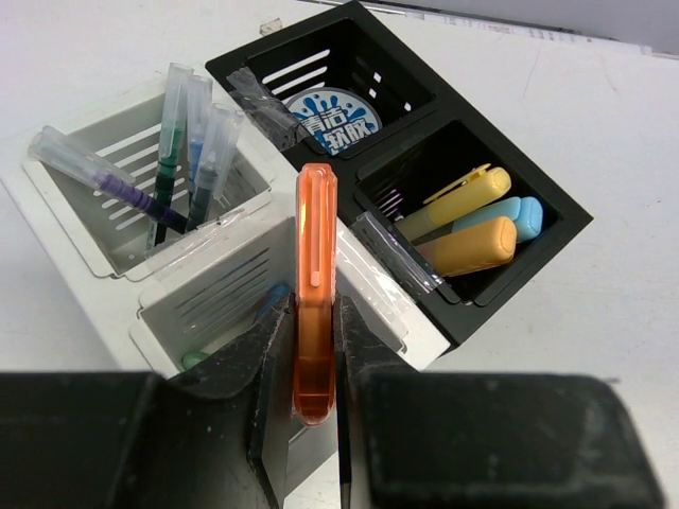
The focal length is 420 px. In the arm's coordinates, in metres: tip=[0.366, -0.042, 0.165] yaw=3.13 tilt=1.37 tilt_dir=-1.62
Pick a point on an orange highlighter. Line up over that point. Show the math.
Orange highlighter: pixel (316, 287)
Spot straight below the gripper: (316, 305)
Error right in the image ≈ -0.003 m
Error up in the image ≈ -0.002 m
Image right, in the arm's axes = (cos(yaw), sin(yaw)) = (cos(3.13), sin(3.13)) = (-1.000, 0.012)
Image up, in the arm's axes = (-sin(yaw), cos(yaw)) = (-0.012, -1.000)
Move = error right × image right + error up × image up = -0.003 × (-1.000, 0.012) + (-0.002) × (-0.012, -1.000) = (0.003, 0.002) m
New position = tip + move = (0.366, -0.042) + (0.003, 0.002) = (0.369, -0.040) m
Length of the move = √(0.003² + 0.002²) = 0.004 m
Lined up already (within 0.02 m)? 0.004 < 0.02, so yes
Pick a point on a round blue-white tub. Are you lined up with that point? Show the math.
Round blue-white tub: pixel (331, 117)
Spot straight below the gripper: (316, 305)
Error right in the image ≈ 0.012 m
Error up in the image ≈ 0.142 m
Image right, in the arm's axes = (cos(yaw), sin(yaw)) = (cos(3.13), sin(3.13)) = (-1.000, 0.012)
Image up, in the arm's axes = (-sin(yaw), cos(yaw)) = (-0.012, -1.000)
Move = error right × image right + error up × image up = 0.012 × (-1.000, 0.012) + 0.142 × (-0.012, -1.000) = (-0.014, -0.142) m
New position = tip + move = (0.366, -0.042) + (-0.014, -0.142) = (0.352, -0.184) m
Length of the move = √((-0.014)² + (-0.142)²) = 0.143 m
Lined up (within 0.02 m)? 0.143 ≥ 0.02, so no
